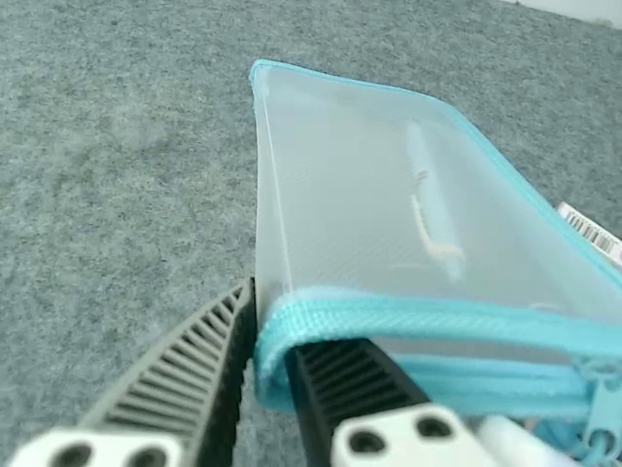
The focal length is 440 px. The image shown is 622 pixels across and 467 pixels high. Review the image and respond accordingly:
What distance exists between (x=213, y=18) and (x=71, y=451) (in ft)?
0.921

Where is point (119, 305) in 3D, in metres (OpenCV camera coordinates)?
(-0.085, 0.030, 0.195)

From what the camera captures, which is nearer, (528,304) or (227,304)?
(227,304)

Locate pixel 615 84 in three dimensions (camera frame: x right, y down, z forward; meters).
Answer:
(0.207, -0.104, 0.297)

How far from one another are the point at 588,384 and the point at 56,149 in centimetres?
25.2

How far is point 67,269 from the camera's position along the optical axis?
0.656 feet

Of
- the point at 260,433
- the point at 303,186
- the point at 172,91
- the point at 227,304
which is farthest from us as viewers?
the point at 172,91

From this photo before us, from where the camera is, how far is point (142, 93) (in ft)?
0.824

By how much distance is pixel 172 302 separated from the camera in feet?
0.647

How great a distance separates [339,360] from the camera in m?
0.095

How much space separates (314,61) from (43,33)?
166mm

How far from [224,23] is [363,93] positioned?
10.3cm

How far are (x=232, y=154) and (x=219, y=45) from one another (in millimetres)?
86

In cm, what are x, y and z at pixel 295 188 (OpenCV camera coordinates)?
(-0.7, -2.4, 21.1)

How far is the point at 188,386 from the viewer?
0.284ft

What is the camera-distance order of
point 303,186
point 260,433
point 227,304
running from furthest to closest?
point 303,186 > point 260,433 > point 227,304

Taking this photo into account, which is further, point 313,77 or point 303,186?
point 313,77

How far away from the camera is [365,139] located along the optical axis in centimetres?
24.3

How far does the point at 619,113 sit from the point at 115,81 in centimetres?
31.4

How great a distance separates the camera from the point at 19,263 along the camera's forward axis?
0.199m

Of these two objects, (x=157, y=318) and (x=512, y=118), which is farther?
(x=512, y=118)

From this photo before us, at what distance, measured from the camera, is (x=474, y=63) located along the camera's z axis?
0.967ft

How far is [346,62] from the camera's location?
0.931 feet
